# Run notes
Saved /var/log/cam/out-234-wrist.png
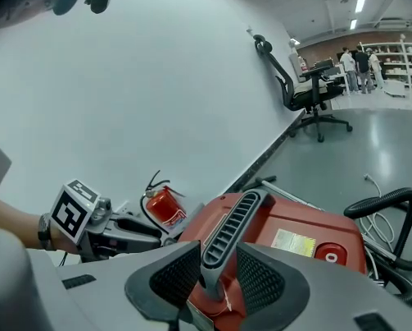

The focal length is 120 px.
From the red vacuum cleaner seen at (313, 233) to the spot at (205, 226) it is 155 millimeters.
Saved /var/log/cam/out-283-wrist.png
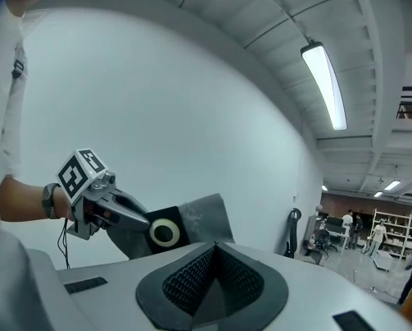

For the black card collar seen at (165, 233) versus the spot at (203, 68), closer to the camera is the black card collar seen at (165, 233).
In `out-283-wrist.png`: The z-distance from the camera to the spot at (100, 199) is 176 millimeters.
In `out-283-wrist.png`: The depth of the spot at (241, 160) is 892 millimeters.
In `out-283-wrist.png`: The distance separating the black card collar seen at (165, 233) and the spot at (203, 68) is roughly 954 millimeters.
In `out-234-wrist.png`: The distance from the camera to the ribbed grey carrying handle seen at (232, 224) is 123 millimeters.
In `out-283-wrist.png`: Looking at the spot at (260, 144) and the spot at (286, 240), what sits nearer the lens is the spot at (260, 144).
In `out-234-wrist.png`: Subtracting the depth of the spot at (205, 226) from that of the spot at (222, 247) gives -84 millimeters.
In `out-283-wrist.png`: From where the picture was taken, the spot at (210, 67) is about 774 millimeters away.
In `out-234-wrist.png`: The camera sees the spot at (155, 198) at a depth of 498 millimeters.
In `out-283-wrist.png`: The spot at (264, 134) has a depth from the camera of 1029 millimeters.
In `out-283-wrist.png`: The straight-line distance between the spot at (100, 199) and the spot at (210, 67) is 975 millimeters.
